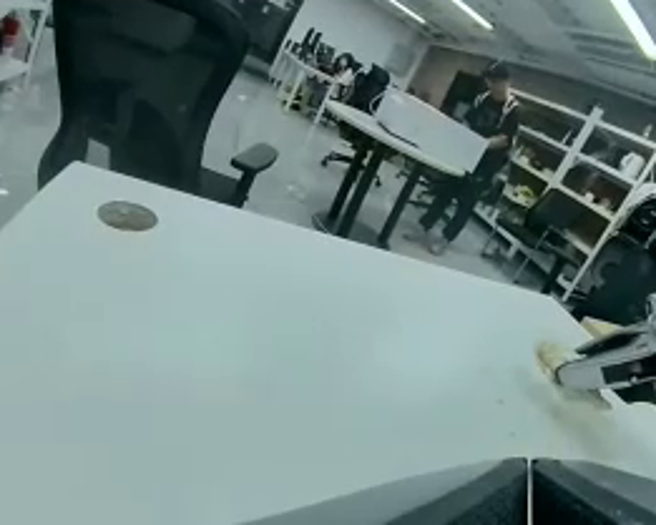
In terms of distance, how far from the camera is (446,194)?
3.45 m

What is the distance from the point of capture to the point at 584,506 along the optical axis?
0.06 m

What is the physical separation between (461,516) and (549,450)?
292mm

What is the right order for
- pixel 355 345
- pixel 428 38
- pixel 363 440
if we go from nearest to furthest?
pixel 363 440
pixel 355 345
pixel 428 38

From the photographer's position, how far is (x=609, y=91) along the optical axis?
3.55 m

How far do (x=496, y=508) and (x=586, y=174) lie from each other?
14.077 ft

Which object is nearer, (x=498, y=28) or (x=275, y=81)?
(x=498, y=28)

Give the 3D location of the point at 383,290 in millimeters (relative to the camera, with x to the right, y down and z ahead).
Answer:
(65, 33, 471)

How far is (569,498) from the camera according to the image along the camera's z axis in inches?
2.77

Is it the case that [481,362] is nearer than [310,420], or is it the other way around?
[310,420]

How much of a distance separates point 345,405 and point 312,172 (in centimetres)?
360.4

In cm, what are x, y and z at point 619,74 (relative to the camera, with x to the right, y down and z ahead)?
(304.6, -230.7, 320.3)

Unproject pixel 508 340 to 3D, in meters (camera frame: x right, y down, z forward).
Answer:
(0.231, 0.106, 0.461)

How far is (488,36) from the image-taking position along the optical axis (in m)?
4.74

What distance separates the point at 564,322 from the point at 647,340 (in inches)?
14.39

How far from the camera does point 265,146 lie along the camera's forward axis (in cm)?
133.5

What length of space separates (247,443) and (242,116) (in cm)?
478.9

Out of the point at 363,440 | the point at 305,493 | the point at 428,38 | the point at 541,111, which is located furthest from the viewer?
the point at 428,38

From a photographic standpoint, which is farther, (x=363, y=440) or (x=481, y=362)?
(x=481, y=362)

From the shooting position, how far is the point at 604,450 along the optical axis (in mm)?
295

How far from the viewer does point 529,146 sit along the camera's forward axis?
13.464 feet

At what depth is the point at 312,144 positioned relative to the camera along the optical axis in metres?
4.74

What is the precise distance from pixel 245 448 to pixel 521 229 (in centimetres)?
371.6
